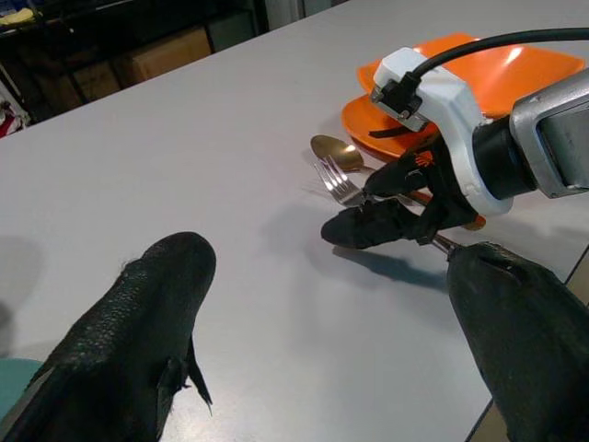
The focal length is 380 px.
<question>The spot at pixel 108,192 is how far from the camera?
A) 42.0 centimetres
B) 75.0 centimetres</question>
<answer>A)</answer>
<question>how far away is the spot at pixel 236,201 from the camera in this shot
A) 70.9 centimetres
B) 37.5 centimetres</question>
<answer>B)</answer>
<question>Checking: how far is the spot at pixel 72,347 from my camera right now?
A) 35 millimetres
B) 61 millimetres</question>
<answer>B)</answer>
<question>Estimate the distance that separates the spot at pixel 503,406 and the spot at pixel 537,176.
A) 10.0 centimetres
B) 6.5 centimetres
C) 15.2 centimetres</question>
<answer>C)</answer>
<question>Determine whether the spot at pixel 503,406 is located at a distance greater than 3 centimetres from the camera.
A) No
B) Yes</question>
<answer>B)</answer>
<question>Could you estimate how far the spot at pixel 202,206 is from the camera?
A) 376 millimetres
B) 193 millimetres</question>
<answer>A)</answer>
